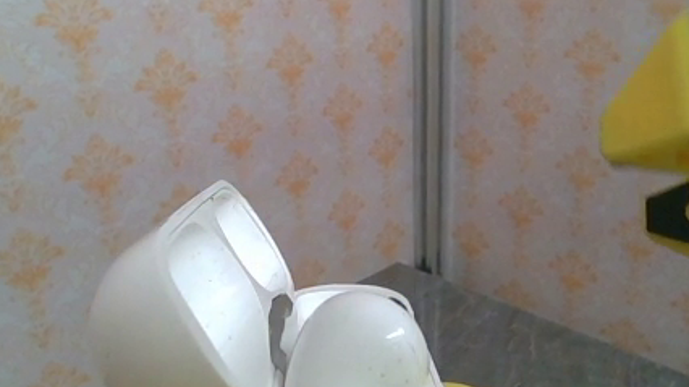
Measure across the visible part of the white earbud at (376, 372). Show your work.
True span: about 1.5 cm
Edge pixels: (287, 372), (427, 372)
Span in pixels = 427 - 287 = 140 px
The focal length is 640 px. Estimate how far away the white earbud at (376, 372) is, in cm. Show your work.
Distance = focal length * true span / span in pixels = 640 * 1.5 / 140 = 6.9 cm
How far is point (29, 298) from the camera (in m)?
0.519
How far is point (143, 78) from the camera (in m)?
0.550
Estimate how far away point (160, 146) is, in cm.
57.6
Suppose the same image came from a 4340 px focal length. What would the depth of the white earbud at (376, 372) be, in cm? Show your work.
Distance = focal length * true span / span in pixels = 4340 * 1.5 / 140 = 46.5 cm
